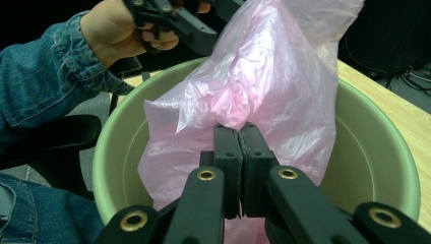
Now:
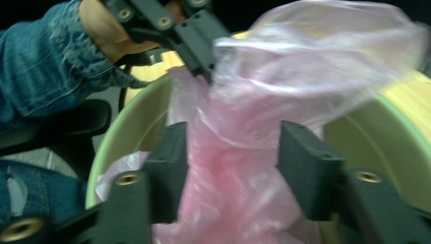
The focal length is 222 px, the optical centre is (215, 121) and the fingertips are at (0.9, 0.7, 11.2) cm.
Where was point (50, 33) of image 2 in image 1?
[51, 43]
